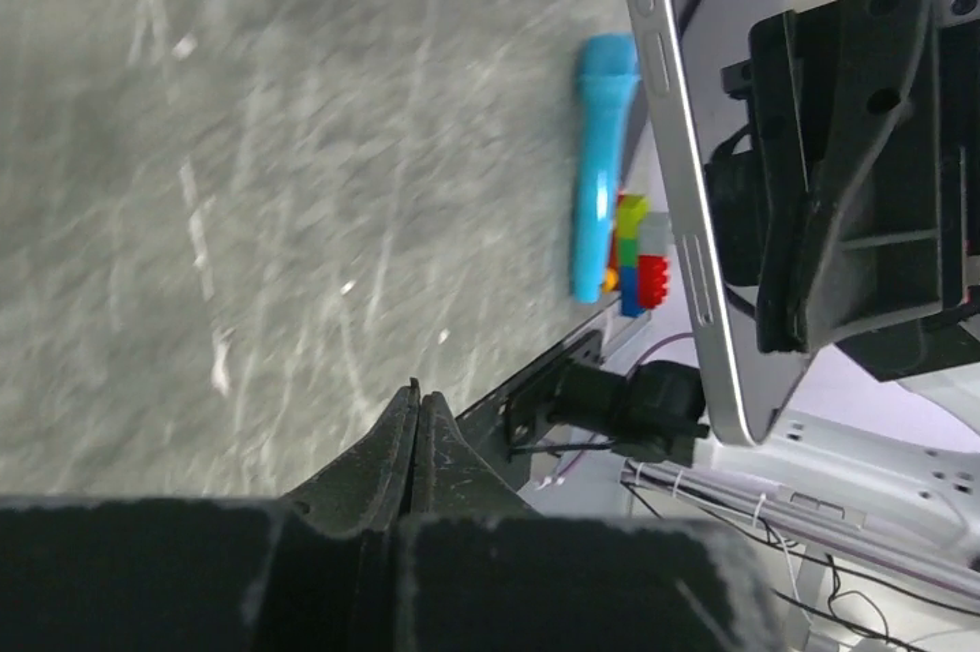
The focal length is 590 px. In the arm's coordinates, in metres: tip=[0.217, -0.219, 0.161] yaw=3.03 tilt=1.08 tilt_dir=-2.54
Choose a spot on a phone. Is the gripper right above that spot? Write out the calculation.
Phone: pixel (752, 381)
Where the gripper would land: (121, 312)
Offset right in the picture ≈ 0.026 m
Offset up in the picture ≈ 0.013 m (as if seen from straight overhead; perspective puts the point's pixel below the landing spot)
Picture right, in the arm's axes = (cos(yaw), sin(yaw)) = (cos(3.03), sin(3.03)) = (-0.994, 0.111)
Picture up, in the arm's axes = (-sin(yaw), cos(yaw)) = (-0.111, -0.994)
Move = offset right * picture right + offset up * picture up = 0.026 * (-0.994, 0.111) + 0.013 * (-0.111, -0.994) = (-0.027, -0.010) m
Goal = tip + move = (0.217, -0.219) + (-0.027, -0.010) = (0.190, -0.229) m
Length of the move = sqrt((-0.027)^2 + (-0.010)^2) = 0.029 m
Lined up (within 0.02 m)? 0.029 >= 0.02, so no
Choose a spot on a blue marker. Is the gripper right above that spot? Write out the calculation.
Blue marker: pixel (608, 74)
Where the gripper would land: (121, 312)
Offset right in the picture ≈ 0.385 m
Offset up in the picture ≈ 0.133 m
Picture right, in the arm's axes = (cos(yaw), sin(yaw)) = (cos(3.03), sin(3.03)) = (-0.994, 0.111)
Picture up, in the arm's axes = (-sin(yaw), cos(yaw)) = (-0.111, -0.994)
Move = offset right * picture right + offset up * picture up = 0.385 * (-0.994, 0.111) + 0.133 * (-0.111, -0.994) = (-0.397, -0.089) m
Goal = tip + move = (0.217, -0.219) + (-0.397, -0.089) = (-0.180, -0.308) m
Length of the move = sqrt((-0.397)^2 + (-0.089)^2) = 0.407 m
Lined up (within 0.02 m)? 0.407 >= 0.02, so no
